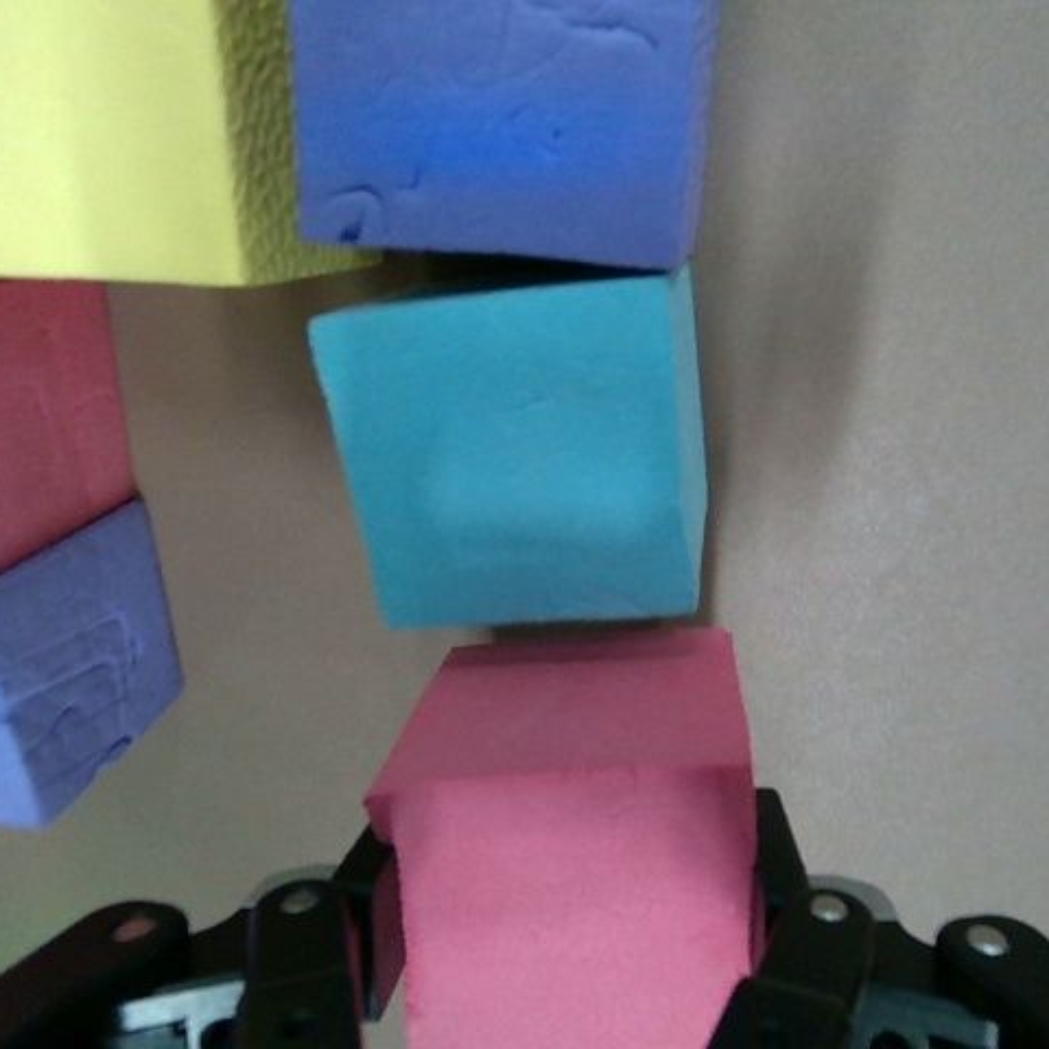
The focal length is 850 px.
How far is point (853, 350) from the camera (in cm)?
18.8
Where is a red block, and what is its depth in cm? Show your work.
Location: (562, 796)
Endpoints: (399, 853), (754, 835)
Size in the image = √((754 − 399)² + (853 − 835)²) = 355 px
True size ≈ 5.5 cm
Depth = focal length × true size / size in the image = 850 × 5.5 / 355 = 13.2 cm
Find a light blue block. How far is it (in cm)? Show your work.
Location: (519, 425)
Endpoints: (498, 290), (531, 620)
Size in the image = √((531 − 498)² + (620 − 290)²) = 332 px
True size ≈ 5.9 cm
Depth = focal length × true size / size in the image = 850 × 5.9 / 332 = 15.1 cm
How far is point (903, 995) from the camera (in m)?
0.104
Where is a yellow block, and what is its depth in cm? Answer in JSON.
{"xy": [116, 132], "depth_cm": 13.4}
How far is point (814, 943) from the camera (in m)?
0.107
